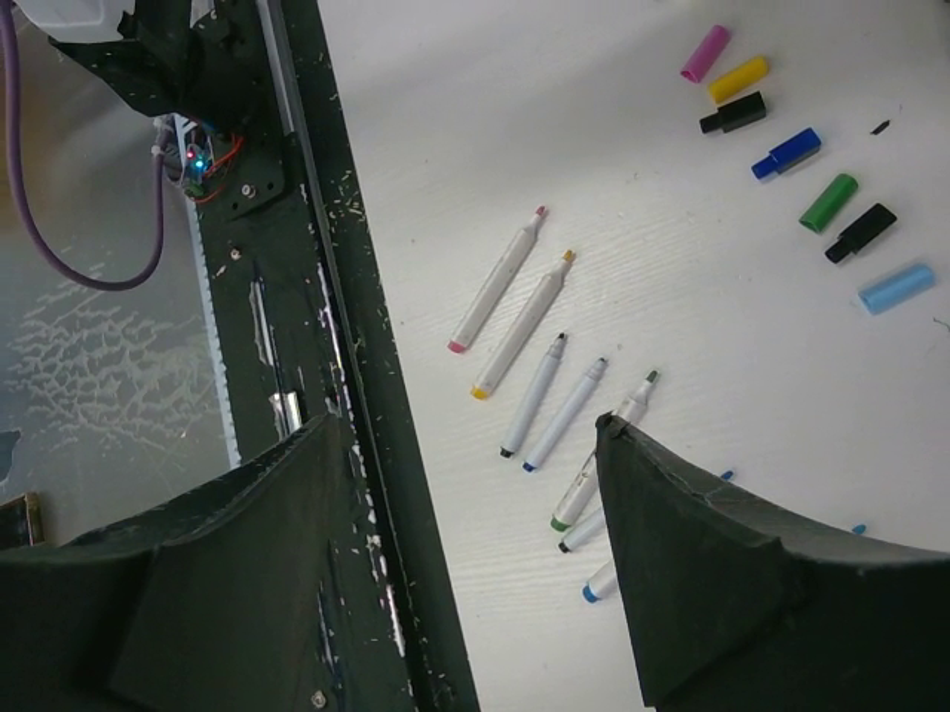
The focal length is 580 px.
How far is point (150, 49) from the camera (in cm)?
36.4
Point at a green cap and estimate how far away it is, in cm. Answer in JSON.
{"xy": [829, 203], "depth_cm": 30.3}
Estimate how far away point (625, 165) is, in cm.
35.7
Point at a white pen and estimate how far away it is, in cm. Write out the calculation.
Position in the image: (523, 244)
Opposite edges: (453, 350), (544, 209)
Size in pixels = √((544 − 453)² + (350 − 209)²) = 168 px
Actual size ≈ 10.9 cm
Distance from the camera = focal length × actual size ÷ size in pixels = 580 × 10.9 ÷ 168 = 37.6 cm
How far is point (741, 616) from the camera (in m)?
0.069
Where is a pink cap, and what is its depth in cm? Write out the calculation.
Position in the image: (714, 43)
Opposite edges: (689, 78), (724, 29)
Size in pixels = √((724 − 689)² + (78 − 29)²) = 60 px
Actual size ≈ 3.3 cm
Distance from the camera = focal length × actual size ÷ size in pixels = 580 × 3.3 ÷ 60 = 31.9 cm
